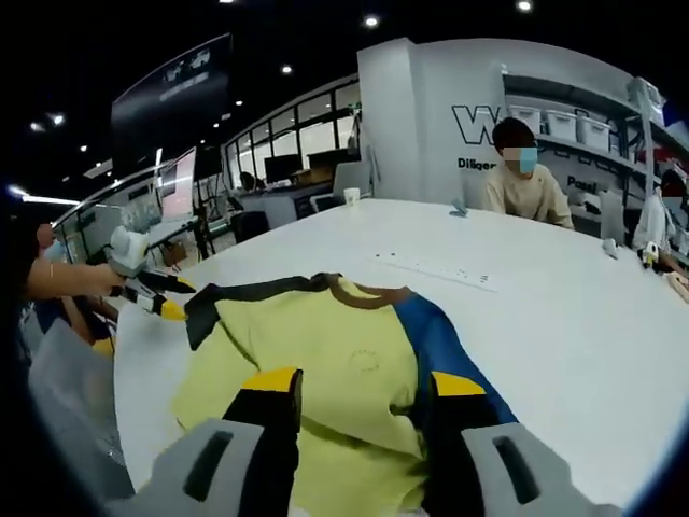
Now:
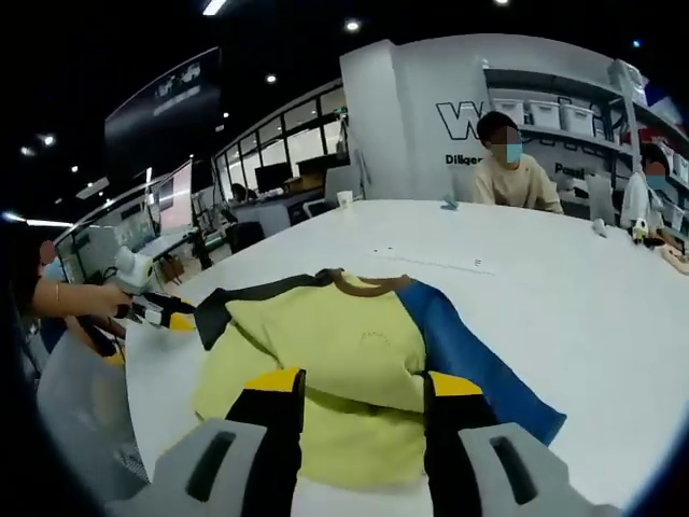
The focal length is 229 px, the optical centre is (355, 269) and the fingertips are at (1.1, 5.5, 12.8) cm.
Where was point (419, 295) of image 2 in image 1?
[418, 312]
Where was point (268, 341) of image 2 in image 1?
[252, 349]
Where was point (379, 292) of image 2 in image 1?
[376, 304]
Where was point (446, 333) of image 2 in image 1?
[442, 357]
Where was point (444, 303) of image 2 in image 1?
[444, 323]
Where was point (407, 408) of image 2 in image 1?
[388, 446]
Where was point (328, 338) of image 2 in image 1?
[316, 352]
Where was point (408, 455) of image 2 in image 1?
[387, 493]
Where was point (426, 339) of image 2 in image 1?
[420, 365]
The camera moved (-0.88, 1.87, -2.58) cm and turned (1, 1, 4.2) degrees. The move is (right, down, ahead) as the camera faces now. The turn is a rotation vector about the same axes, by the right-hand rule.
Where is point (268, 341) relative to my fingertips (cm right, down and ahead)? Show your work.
Same point in image 1: (252, 349)
Lens distortion: too large to triangulate
Depth by eye ≈ 27.1 cm
Right of the camera ≈ -11.4 cm
Down from the camera ≈ 9.4 cm
Offset = (right, down, depth) - fingertips = (-11.4, 9.4, 27.1) - (1.1, 5.5, 12.8) = (-12.5, 3.9, 14.3) cm
Between the fingers? no
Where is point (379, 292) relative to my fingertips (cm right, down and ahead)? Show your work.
Same point in image 1: (376, 304)
Lens distortion: small
Corrected for the turn = (376, 304) rotated by (-1, -1, -4.2) degrees = (375, 307)
Parallax in y = 307 - 292 = 15 px
Pixels from centre = 307 - 269 = 38 px
Depth = (focal length × move down - pixels from centre × move ahead) / parallax = (229 × 1.87 - 38 × (-2.58)) / 15 = (428.23 - (-98.04)) / 15 = 526.27 / 15 = 35.1 cm
Right of the camera = (x - centre x) × depth / focal length = (379 - 355) × 35.1 / 229 = 3.7 cm
Down from the camera = (y - centre y) × depth / focal length = (292 - 269) × 35.1 / 229 = 3.5 cm
Offset = (right, down, depth) - fingertips = (3.7, 3.5, 35.1) - (1.1, 5.5, 12.8) = (2.6, -2.0, 22.3) cm
Between the fingers? no
